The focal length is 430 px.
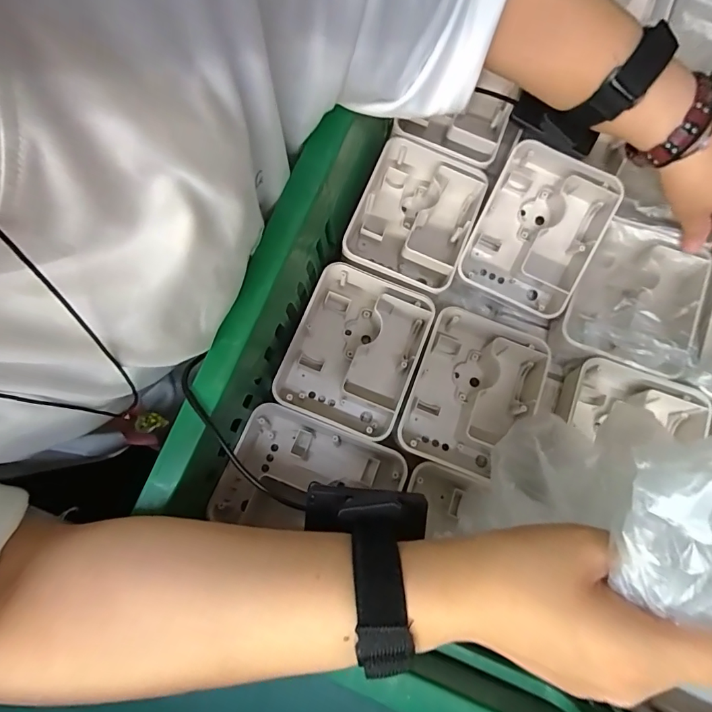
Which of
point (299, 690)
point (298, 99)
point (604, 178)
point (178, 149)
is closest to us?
point (178, 149)

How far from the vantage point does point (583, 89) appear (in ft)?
0.959

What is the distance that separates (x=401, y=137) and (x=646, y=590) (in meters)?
0.366

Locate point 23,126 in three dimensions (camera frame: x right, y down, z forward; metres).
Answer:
(-0.102, -0.070, 0.130)

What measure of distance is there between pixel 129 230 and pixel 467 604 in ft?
0.704

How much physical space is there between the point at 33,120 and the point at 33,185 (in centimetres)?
2.1

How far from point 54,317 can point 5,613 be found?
5.02 inches

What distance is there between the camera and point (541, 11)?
0.269 metres

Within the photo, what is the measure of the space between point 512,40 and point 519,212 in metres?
0.145

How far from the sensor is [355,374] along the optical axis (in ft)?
1.221

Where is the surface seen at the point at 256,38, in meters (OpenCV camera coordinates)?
(-0.040, -0.128, 0.171)

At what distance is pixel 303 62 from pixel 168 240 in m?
0.117

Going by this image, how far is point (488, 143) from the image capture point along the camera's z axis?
0.392 m

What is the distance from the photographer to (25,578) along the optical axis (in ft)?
0.631

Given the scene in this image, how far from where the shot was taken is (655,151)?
0.289 m

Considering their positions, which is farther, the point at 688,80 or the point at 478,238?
the point at 478,238

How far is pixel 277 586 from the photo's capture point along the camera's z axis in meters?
0.190

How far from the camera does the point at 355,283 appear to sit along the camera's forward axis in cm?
38.1

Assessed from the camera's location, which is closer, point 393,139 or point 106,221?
point 106,221

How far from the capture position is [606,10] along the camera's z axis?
0.883 feet

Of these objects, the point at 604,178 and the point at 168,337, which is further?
the point at 604,178

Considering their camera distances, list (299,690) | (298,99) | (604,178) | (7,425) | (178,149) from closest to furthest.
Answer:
(178,149), (7,425), (298,99), (604,178), (299,690)

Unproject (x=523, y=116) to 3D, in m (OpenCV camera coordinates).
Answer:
(0.131, -0.187, 0.333)
